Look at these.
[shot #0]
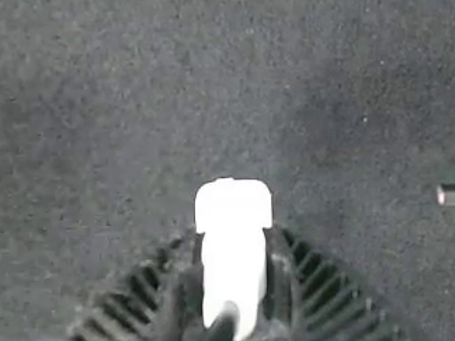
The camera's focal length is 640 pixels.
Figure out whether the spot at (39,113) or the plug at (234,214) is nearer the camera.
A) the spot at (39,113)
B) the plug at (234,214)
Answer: B) the plug at (234,214)
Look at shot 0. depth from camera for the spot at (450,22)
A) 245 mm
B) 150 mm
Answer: B) 150 mm
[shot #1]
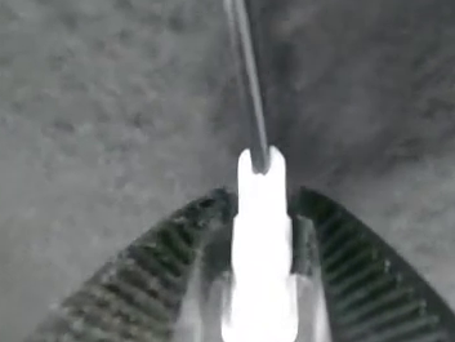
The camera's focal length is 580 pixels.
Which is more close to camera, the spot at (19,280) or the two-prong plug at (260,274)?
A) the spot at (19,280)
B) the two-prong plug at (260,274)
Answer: B) the two-prong plug at (260,274)
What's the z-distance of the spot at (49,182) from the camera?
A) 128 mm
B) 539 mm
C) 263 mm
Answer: A) 128 mm
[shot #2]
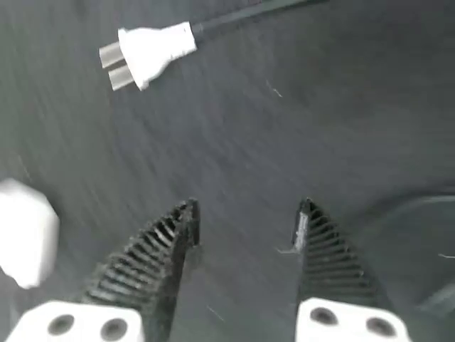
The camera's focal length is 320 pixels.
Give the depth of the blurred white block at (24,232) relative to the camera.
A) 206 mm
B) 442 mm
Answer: A) 206 mm
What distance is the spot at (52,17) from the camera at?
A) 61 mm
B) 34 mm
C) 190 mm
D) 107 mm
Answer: C) 190 mm
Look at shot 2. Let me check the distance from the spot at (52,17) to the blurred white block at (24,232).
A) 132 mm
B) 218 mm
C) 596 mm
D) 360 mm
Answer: A) 132 mm
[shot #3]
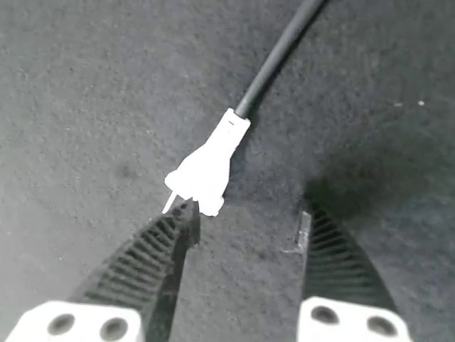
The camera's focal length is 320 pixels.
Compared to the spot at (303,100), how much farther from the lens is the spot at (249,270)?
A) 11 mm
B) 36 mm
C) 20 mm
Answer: B) 36 mm
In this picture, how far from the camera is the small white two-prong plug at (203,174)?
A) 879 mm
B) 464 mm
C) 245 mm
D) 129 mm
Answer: D) 129 mm
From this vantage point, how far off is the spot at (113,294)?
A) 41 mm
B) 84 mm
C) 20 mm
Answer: B) 84 mm
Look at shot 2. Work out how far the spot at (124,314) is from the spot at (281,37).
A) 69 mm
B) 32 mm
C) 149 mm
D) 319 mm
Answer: C) 149 mm
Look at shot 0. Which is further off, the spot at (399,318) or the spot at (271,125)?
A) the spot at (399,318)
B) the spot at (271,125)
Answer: B) the spot at (271,125)
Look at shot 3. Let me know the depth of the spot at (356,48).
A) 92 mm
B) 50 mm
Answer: A) 92 mm
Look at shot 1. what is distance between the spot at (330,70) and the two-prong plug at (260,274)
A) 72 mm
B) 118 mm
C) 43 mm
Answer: C) 43 mm
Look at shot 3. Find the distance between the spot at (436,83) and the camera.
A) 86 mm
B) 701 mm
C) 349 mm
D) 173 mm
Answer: A) 86 mm
